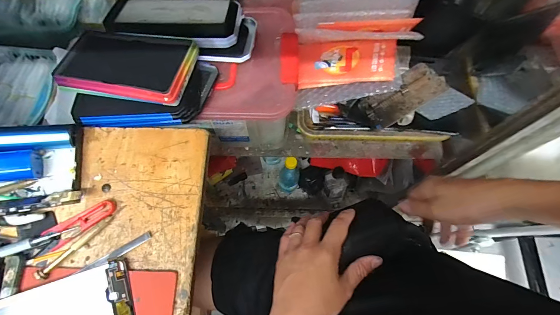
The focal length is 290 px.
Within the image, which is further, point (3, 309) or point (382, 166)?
point (382, 166)

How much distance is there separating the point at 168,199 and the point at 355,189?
2.309 ft

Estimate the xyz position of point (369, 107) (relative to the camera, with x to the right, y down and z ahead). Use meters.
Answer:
(0.144, -0.080, 0.494)

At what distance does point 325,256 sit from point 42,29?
0.657 metres

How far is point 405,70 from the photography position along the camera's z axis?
0.502 meters

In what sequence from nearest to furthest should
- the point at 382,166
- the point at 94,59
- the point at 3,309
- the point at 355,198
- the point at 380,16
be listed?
1. the point at 3,309
2. the point at 94,59
3. the point at 380,16
4. the point at 382,166
5. the point at 355,198

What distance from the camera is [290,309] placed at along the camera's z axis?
1.056ft

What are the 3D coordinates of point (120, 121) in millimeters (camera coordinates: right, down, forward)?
(-215, -48, 387)

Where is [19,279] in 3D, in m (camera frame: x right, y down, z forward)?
(-0.283, 0.133, 0.299)

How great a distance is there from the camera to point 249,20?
1.562 feet

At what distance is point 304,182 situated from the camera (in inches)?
35.39

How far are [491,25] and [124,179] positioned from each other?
0.600 meters

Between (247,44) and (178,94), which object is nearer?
(178,94)

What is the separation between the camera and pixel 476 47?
0.545 metres

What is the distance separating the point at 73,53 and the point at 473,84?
0.639m

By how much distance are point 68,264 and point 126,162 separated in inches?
5.17

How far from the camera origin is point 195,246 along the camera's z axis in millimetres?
329

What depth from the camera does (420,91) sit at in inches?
18.36

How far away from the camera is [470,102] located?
49.6 cm

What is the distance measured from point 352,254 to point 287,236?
3.59 inches

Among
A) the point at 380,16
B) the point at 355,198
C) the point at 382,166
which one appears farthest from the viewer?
the point at 355,198

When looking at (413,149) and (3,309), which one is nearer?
(3,309)

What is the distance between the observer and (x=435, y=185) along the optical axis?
39.1 centimetres
